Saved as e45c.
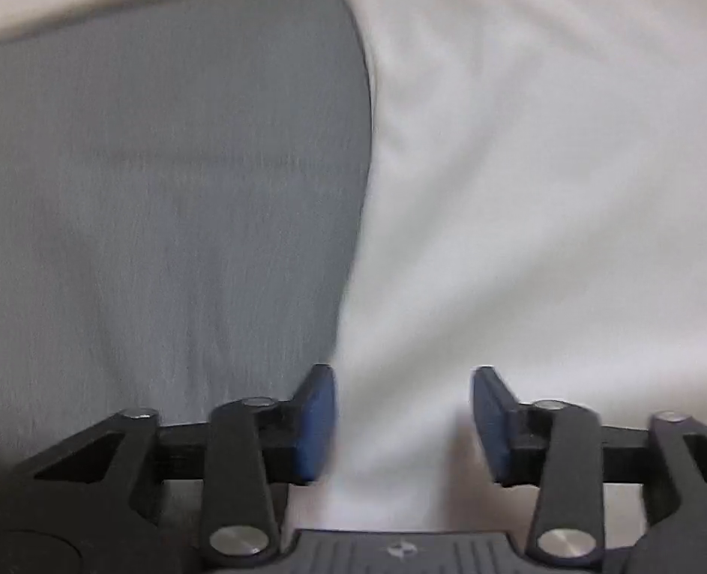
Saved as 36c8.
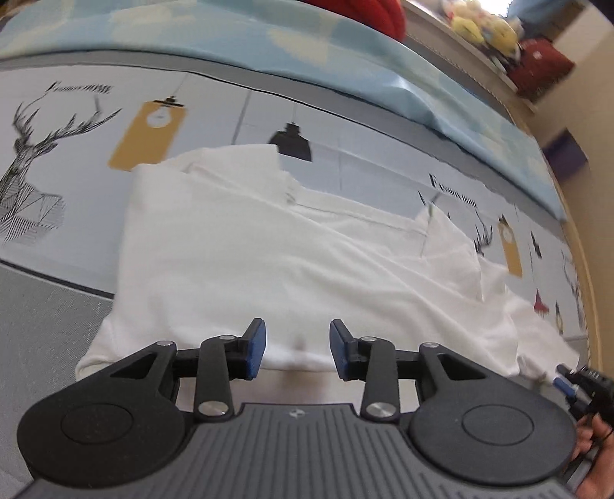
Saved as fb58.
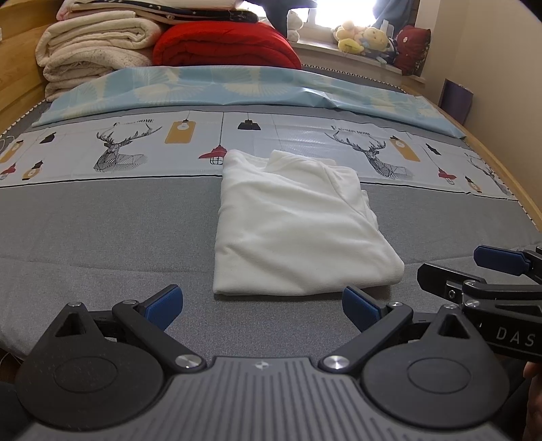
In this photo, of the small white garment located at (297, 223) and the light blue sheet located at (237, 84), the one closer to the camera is the small white garment.
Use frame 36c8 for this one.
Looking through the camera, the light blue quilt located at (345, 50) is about 46.4 centimetres away.
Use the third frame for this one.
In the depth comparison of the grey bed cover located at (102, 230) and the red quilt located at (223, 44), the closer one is the grey bed cover.
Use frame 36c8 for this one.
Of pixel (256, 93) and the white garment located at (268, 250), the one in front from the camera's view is the white garment located at (268, 250).
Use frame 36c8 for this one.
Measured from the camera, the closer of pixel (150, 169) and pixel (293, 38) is pixel (150, 169).
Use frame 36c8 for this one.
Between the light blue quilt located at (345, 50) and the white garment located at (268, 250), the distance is 46.9 centimetres.
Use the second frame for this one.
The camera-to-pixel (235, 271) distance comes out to 25.1 centimetres.
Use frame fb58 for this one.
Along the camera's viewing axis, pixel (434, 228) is 42.3 centimetres out.
